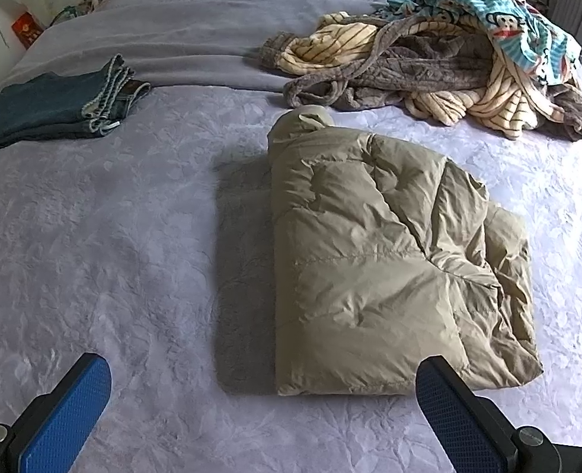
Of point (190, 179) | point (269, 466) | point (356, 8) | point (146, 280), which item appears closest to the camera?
point (269, 466)

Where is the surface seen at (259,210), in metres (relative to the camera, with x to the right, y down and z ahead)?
(-0.043, -0.035, 0.497)

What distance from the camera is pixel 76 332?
1.255 feet

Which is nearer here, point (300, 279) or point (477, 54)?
point (300, 279)

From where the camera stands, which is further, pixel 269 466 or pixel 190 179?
pixel 190 179

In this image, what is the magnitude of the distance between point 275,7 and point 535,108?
0.716 metres

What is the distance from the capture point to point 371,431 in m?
0.336

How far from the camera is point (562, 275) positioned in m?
0.431

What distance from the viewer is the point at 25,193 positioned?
1.669 ft

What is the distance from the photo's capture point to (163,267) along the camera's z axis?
43.8cm

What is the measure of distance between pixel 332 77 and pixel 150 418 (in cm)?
59.4

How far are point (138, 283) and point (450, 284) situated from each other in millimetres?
358

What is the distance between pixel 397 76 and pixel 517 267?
0.413 metres

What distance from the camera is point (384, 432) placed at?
0.334 meters

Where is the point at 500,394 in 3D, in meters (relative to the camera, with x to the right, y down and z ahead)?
(0.248, 0.179, 0.345)

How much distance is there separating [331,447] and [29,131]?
772mm

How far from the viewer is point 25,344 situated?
367 mm

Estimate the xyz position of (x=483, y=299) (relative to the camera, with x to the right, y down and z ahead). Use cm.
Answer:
(18.6, 5.8, 31.1)

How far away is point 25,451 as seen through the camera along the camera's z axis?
0.175ft

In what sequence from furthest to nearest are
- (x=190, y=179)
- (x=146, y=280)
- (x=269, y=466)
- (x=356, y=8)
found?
(x=356, y=8)
(x=190, y=179)
(x=146, y=280)
(x=269, y=466)

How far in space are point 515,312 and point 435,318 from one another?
0.113 m

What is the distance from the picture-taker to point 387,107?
0.650 m

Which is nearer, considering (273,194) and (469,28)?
(273,194)
